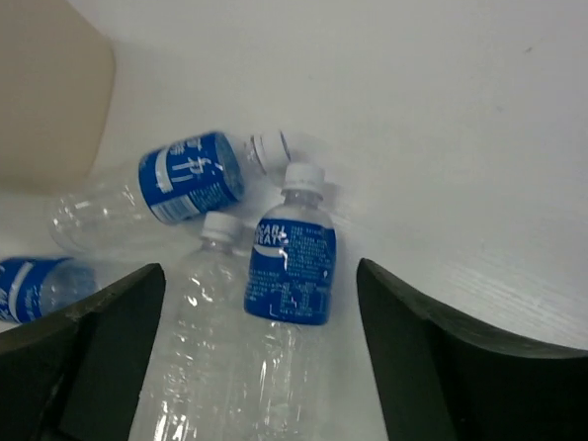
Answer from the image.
Which way should the wrist shift in the image, left or right, to go from hovering above the blue-labelled bottle seen at (196, 176) to hovering above the cap seen at (303, 176)? -> right
Sliding the blue-labelled bottle seen at (196, 176) toward the cap seen at (303, 176)? Push it right or left, as the camera sees it? -> right
